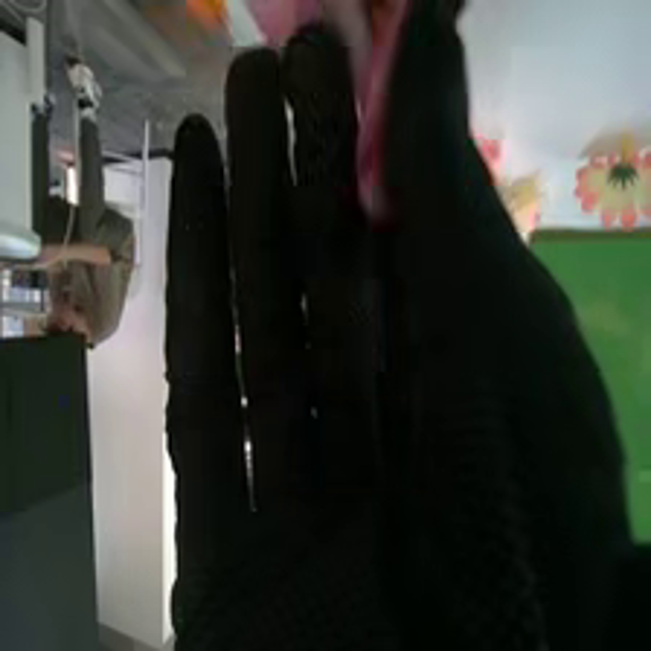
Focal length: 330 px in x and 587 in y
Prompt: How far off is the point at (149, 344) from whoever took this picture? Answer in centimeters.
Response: 265.4

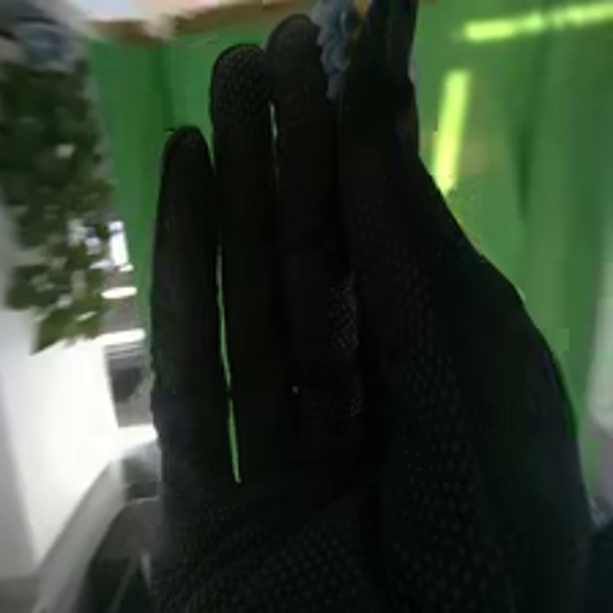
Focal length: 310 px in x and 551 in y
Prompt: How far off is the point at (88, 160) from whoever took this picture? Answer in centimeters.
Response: 236.4

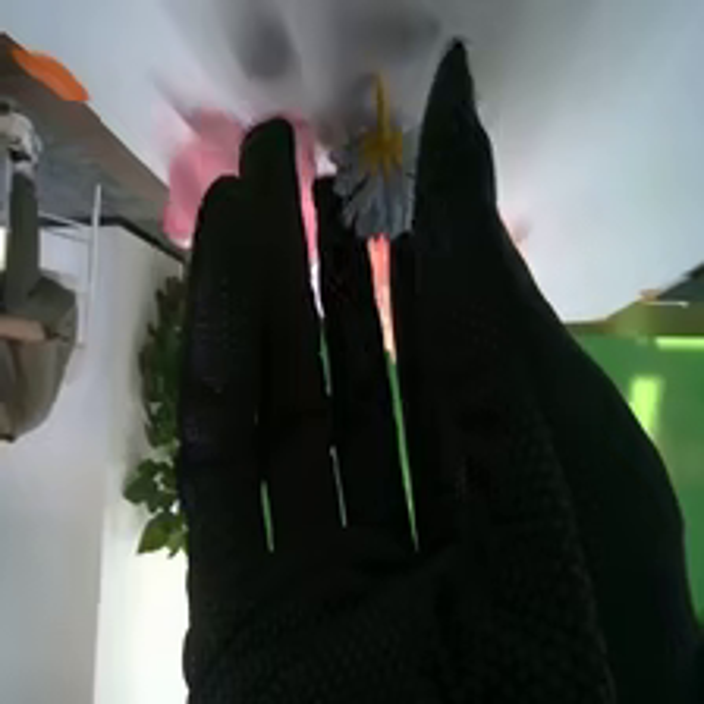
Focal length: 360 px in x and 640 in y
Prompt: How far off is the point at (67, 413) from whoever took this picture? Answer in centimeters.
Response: 243.3

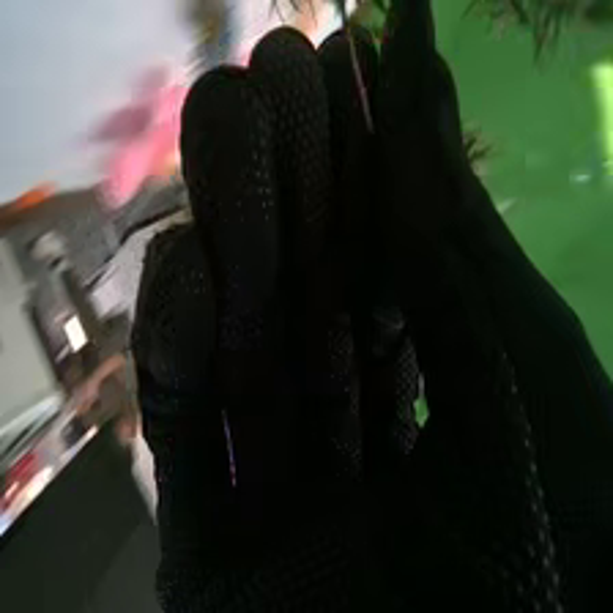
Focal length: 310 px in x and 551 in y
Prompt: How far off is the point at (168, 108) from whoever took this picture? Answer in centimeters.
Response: 23.5

